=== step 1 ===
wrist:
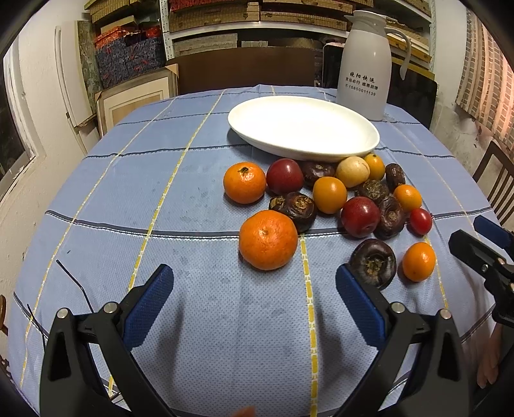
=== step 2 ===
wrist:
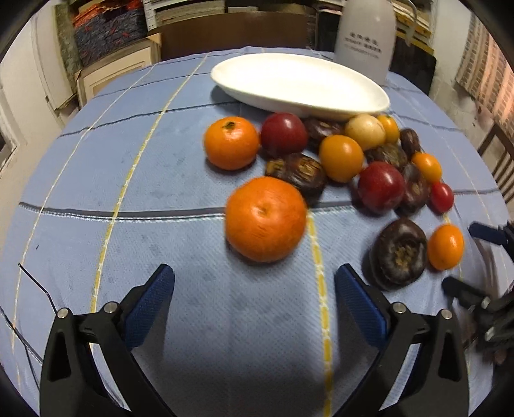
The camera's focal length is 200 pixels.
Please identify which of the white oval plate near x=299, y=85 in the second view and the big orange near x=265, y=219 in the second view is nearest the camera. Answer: The big orange
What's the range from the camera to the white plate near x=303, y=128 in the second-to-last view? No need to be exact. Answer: 328 mm
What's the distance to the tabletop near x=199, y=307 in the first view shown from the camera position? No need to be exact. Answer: 139 mm
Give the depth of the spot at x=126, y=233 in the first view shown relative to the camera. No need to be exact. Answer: 190 mm
